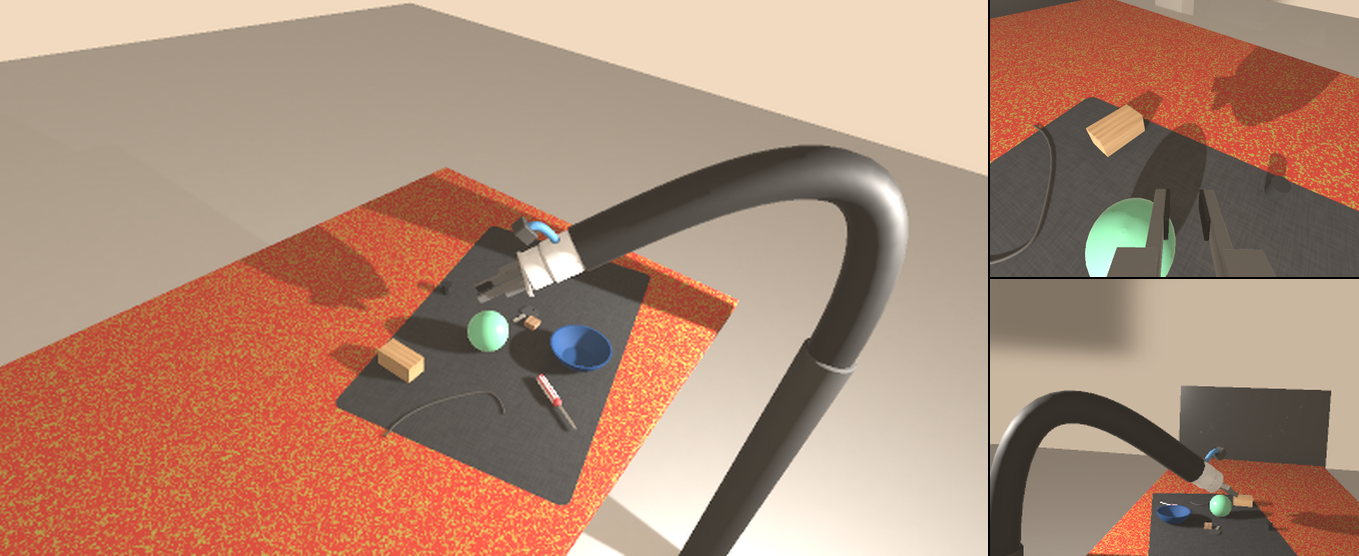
Q: Which has the larger depth value, the ball near (x=1123, y=232) or the block near (x=1116, y=129)?
a: the ball
b: the block
A: b: the block
Q: From the camera's point of view, which is nearer: the spot at pixel (x=1254, y=230) or the spot at pixel (x=1054, y=95)?
a: the spot at pixel (x=1054, y=95)
b: the spot at pixel (x=1254, y=230)
A: b: the spot at pixel (x=1254, y=230)
Q: Could you work out the distance between the block near (x=1116, y=129) and the spot at pixel (x=991, y=85)?
a: 12.4 inches
b: 6.4 inches
c: 24.2 inches
A: a: 12.4 inches
Q: How far off is the spot at pixel (x=1007, y=249) from whoever took this picture?
a: 31.7 inches
b: 14.7 inches
c: 6.8 inches
d: 3.2 inches
A: c: 6.8 inches
Q: How far back from the spot at pixel (x=1149, y=276) is the spot at pixel (x=1304, y=228) along the optical axis?
a: 2.9 inches
b: 4.7 inches
A: b: 4.7 inches
Q: Of the spot at pixel (x=991, y=85) and the spot at pixel (x=1171, y=178), which one is farther from the camera?
a: the spot at pixel (x=1171, y=178)
b: the spot at pixel (x=991, y=85)
A: b: the spot at pixel (x=991, y=85)
